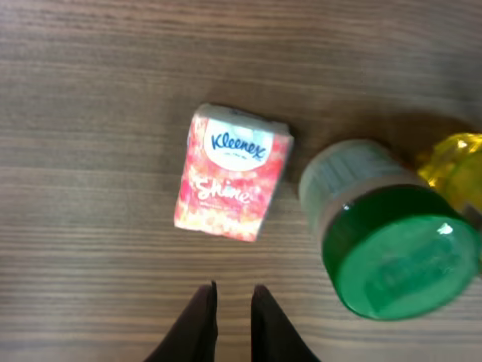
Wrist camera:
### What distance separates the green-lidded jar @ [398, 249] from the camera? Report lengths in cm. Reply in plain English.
The green-lidded jar @ [398, 249] lies at roughly 13.9 cm from the camera.

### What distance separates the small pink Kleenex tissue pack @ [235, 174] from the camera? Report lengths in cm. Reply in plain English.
The small pink Kleenex tissue pack @ [235, 174] lies at roughly 18.1 cm from the camera.

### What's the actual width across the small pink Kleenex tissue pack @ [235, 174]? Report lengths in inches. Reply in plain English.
A gripper closing on the small pink Kleenex tissue pack @ [235, 174] needs an opening of about 2.1 in.

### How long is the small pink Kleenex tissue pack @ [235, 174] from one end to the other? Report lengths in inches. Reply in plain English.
The object referred to as the small pink Kleenex tissue pack @ [235, 174] is roughly 3.0 in long.

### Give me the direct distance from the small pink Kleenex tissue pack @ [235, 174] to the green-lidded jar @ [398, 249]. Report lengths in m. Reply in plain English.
The distance of the small pink Kleenex tissue pack @ [235, 174] from the green-lidded jar @ [398, 249] is about 0.088 m.

